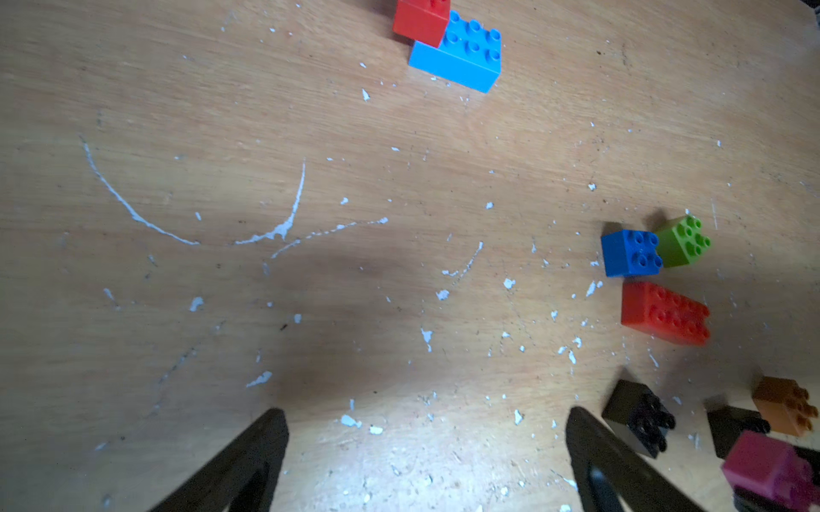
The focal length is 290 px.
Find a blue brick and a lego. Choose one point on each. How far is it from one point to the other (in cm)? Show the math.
Blue brick: pixel (630, 258), depth ~ 21.3 cm
Lego: pixel (656, 310), depth ~ 20.8 cm
Difference across the image ~ 3.8 cm
Depth difference = 21.3 - 20.8 = 0.5 cm
Total distance = sqrt(difference across the image**2 + depth difference**2) = sqrt(3.8**2 + 0.5**2) = 3.8 cm
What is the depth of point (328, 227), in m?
0.166
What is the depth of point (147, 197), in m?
0.140
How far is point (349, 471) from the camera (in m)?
0.148
